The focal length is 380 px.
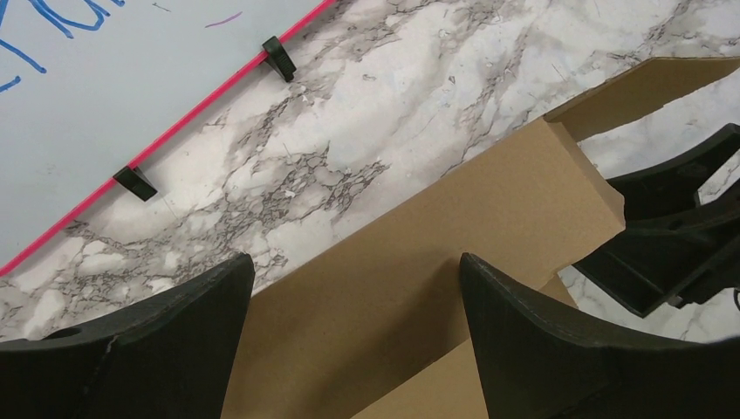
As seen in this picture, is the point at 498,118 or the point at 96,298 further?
the point at 498,118

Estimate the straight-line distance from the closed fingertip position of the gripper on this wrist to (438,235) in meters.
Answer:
0.035

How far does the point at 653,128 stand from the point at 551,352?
1.357ft

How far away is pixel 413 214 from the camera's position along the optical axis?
0.508ft

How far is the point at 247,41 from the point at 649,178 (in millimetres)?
320

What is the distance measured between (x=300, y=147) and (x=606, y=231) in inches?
9.86

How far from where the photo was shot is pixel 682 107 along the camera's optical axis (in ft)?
1.277

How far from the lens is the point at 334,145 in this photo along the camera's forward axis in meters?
0.338

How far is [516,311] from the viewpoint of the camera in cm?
9.3

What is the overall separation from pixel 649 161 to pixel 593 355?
0.410 m

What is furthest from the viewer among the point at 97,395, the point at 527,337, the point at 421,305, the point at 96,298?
the point at 96,298

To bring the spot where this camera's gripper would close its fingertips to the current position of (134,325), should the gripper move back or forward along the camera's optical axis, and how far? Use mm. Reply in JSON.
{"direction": "back", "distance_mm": 71}

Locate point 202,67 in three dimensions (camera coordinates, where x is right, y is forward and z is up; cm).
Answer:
(-12.9, 28.2, 11.0)

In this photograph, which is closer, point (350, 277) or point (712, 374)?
point (712, 374)

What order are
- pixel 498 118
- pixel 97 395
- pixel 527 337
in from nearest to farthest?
pixel 97 395 < pixel 527 337 < pixel 498 118

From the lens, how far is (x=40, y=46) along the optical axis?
8.83 inches

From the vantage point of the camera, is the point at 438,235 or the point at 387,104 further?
the point at 387,104

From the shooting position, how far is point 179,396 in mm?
91

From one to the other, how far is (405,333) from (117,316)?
0.317 ft

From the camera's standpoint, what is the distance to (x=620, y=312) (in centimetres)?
36.7

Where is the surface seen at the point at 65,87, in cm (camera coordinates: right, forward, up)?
(-19.8, 24.0, 8.1)

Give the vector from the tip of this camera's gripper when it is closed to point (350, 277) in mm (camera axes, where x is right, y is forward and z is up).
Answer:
(-2, 3, -6)

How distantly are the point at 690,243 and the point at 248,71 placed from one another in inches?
12.82

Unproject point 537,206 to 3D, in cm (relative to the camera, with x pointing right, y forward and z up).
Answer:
(6.7, 15.3, 0.3)

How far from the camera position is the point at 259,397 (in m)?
0.149

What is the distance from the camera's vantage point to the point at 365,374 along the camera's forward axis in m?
0.145

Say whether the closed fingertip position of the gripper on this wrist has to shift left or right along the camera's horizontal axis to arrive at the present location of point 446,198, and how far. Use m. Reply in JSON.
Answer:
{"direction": "right", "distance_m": 0.037}
